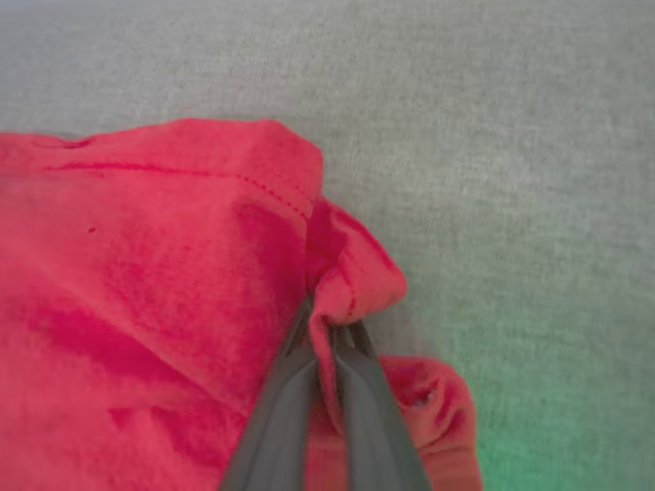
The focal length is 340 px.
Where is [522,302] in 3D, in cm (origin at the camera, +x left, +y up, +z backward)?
(-6.2, -1.8, -10.7)

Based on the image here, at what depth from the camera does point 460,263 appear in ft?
0.369

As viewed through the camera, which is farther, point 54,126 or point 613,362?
point 54,126

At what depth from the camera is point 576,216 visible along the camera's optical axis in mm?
111

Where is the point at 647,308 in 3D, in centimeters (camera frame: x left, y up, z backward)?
(-9.8, -1.9, -10.2)

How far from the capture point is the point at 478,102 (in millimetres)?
126

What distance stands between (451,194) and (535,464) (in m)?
0.088

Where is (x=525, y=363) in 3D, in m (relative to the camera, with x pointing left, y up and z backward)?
(-0.061, -0.036, -0.104)

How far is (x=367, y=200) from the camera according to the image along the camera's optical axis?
0.123 meters

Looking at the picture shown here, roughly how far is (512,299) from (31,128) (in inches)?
9.06

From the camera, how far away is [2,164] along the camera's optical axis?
0.524 feet

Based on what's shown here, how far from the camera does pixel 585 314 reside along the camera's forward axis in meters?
0.104

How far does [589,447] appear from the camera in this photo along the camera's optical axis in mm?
98

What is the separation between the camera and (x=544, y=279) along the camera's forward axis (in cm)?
10.8

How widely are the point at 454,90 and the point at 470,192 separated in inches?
1.69

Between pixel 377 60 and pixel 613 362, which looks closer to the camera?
pixel 613 362

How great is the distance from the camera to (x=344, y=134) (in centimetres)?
13.1

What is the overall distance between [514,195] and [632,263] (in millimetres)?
41

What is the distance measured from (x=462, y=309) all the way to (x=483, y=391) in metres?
0.026

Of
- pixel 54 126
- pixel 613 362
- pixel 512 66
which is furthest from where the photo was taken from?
pixel 54 126

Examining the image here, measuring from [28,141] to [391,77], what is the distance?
0.176 m

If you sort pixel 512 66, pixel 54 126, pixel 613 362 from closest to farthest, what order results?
pixel 613 362 < pixel 512 66 < pixel 54 126

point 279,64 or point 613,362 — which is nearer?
point 613,362
